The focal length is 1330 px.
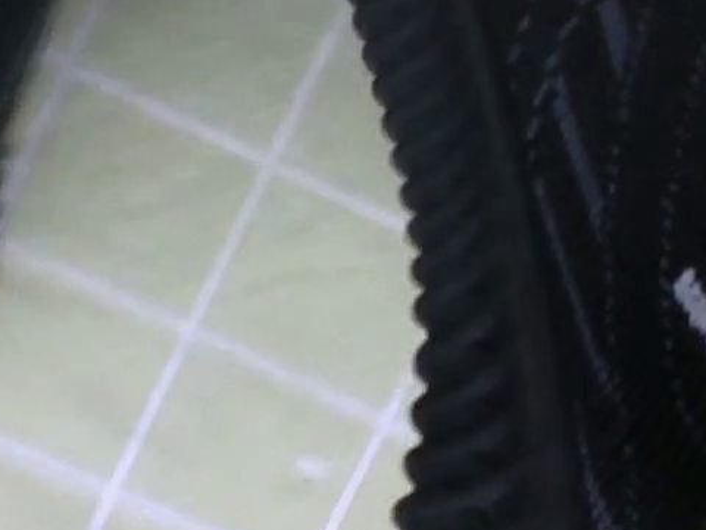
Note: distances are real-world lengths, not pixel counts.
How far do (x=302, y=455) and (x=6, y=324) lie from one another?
0.234ft

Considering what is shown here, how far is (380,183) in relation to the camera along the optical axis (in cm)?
29.3

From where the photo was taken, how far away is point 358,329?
29.6cm

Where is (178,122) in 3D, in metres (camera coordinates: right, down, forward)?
(-0.037, -0.031, 0.286)

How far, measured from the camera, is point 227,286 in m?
0.291

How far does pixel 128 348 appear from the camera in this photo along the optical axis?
11.37 inches

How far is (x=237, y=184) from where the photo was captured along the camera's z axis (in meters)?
0.289

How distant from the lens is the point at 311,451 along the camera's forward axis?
29.7cm

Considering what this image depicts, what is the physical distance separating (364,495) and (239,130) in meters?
0.086

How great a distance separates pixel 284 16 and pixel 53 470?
0.111 metres

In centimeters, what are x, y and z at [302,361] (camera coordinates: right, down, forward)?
(-1.1, 2.1, 29.5)

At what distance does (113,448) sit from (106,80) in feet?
0.263

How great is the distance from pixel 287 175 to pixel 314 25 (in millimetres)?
33

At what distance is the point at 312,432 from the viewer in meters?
0.297

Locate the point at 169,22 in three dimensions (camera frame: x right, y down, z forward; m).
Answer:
(-0.039, -0.052, 0.283)

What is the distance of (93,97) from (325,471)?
97 millimetres

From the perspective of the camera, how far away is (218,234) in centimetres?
28.9

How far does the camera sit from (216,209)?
11.36 inches
